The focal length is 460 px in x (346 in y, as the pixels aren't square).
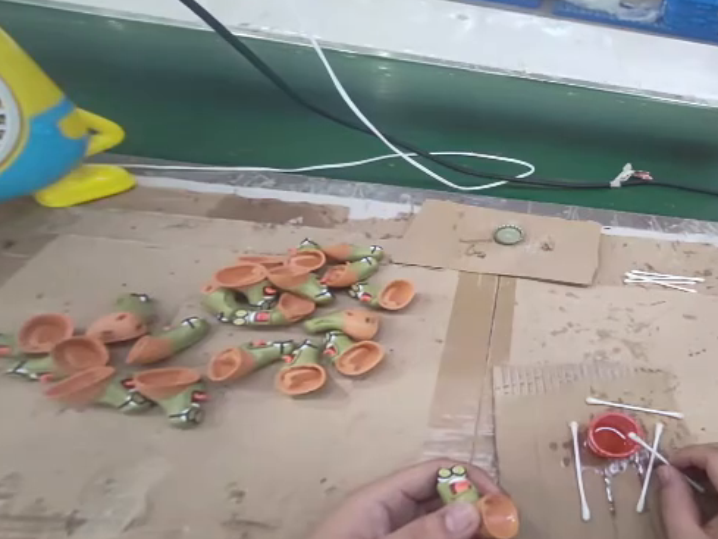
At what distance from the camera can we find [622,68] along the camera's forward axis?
0.733 m

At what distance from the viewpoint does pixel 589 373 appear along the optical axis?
1.120 feet

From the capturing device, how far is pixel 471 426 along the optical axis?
338 mm

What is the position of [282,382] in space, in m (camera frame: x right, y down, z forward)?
(-0.046, 0.105, 0.382)

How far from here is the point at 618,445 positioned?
0.295m

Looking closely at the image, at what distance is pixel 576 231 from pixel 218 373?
1.095 feet

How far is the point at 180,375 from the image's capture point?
1.312 feet

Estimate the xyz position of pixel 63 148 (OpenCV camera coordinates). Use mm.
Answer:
(-227, -138, 523)

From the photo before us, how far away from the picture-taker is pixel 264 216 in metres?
0.527

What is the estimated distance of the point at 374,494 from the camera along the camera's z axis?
26.8 cm

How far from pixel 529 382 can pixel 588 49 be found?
87.9 cm

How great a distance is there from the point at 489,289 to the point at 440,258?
64mm

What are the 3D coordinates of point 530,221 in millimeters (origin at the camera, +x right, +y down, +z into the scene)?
(169, -67, 454)

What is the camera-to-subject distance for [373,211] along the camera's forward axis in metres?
0.517

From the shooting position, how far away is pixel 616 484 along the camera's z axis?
0.929 feet
